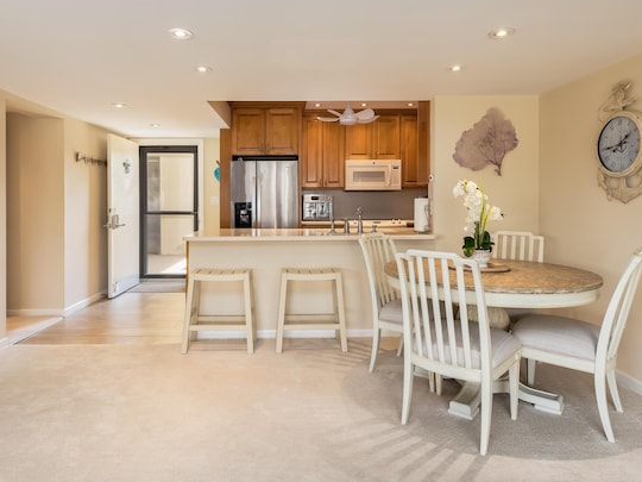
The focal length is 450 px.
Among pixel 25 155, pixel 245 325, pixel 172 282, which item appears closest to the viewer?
pixel 245 325

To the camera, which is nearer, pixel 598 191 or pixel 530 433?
pixel 530 433

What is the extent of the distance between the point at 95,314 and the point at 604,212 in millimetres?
4621

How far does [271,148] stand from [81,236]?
91.7 inches

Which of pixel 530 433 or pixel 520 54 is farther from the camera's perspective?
pixel 520 54

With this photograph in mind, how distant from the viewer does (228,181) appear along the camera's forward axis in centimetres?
520

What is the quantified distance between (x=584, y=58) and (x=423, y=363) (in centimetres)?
219

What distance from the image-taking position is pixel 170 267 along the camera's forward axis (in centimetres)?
674

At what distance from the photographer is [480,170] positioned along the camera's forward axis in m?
3.91

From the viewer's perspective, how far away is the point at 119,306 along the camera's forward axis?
5.00 m

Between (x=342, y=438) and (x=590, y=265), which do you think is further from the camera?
(x=590, y=265)

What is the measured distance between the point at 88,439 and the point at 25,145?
3554 millimetres

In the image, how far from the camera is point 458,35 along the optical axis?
2473 mm

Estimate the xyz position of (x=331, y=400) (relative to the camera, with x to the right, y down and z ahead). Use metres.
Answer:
(0.06, 0.92, 2.62)

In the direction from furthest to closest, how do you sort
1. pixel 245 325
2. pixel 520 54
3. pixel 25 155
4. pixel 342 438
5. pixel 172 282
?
pixel 172 282 > pixel 25 155 > pixel 245 325 > pixel 520 54 > pixel 342 438

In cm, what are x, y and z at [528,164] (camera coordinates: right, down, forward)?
(175, -64, 389)

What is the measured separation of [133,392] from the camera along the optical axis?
2.70 metres

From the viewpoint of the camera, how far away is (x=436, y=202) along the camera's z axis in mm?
3933

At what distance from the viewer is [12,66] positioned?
113 inches

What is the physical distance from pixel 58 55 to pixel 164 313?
2749 mm

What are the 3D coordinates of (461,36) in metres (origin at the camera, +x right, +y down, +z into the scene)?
(0.76, -1.11, 2.49)

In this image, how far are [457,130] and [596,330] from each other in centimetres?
205

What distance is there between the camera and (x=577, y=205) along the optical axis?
3397 mm
